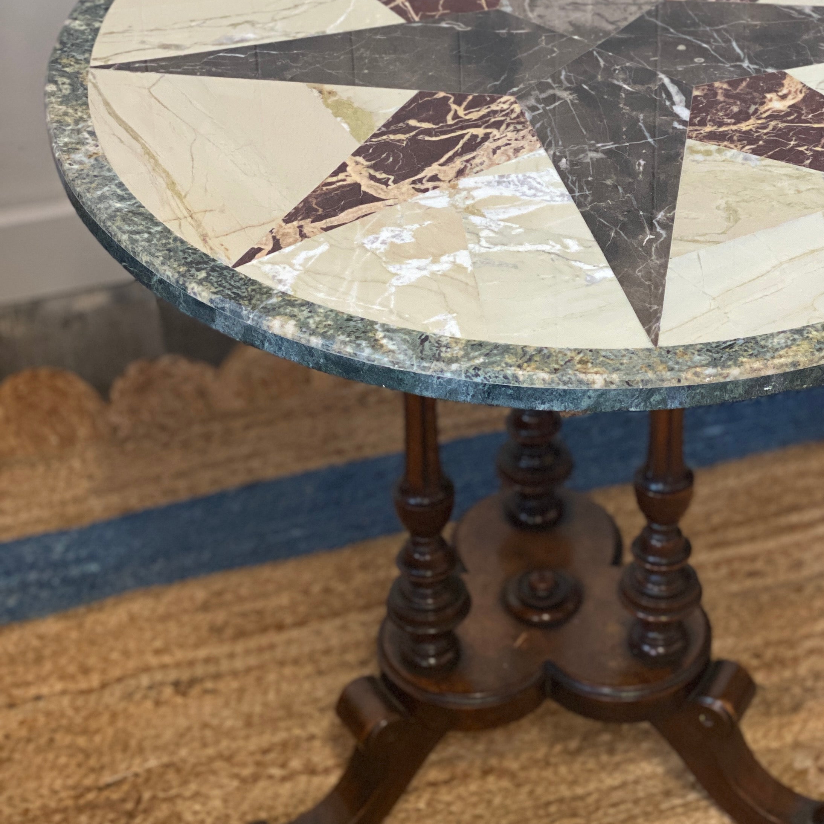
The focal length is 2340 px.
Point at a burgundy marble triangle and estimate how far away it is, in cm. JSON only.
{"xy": [822, 138], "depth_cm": 131.8}
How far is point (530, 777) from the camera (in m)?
1.610
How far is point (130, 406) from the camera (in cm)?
190.7
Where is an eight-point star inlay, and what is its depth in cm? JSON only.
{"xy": [592, 70], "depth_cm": 137.3}
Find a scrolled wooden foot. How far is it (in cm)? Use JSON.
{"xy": [350, 796], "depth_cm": 154.3}
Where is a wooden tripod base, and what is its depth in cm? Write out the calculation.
Position in the image: (544, 655)
Edges: (344, 691), (708, 641)
Size in the image = √((708 - 344)² + (691 - 641)²) = 367 px
Actual size ≈ 24.2 cm
Distance from the camera = focal length × actual size / size in the image = 2340 × 24.2 / 367 = 154.3 cm
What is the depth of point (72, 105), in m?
1.334
